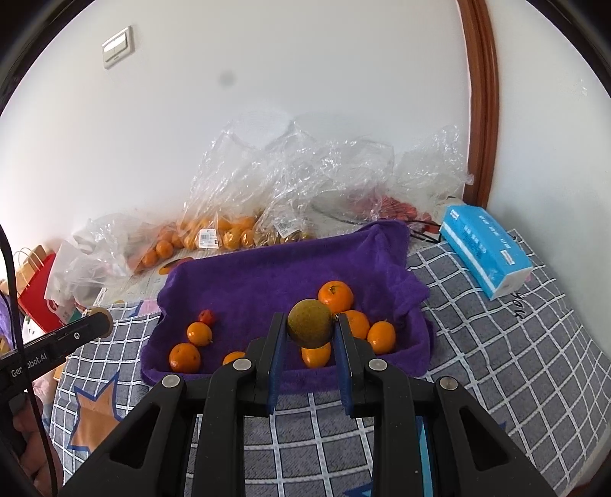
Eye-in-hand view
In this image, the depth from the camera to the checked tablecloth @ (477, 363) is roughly 195 mm.
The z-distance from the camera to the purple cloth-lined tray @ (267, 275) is 358 mm.
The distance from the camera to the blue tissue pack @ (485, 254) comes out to 257 mm.
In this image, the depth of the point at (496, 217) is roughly 457 mm.
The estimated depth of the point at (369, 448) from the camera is 163 mm.
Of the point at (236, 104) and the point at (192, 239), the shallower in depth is the point at (236, 104).
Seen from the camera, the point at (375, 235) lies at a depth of 344 mm.
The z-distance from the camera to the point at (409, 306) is 243 mm.
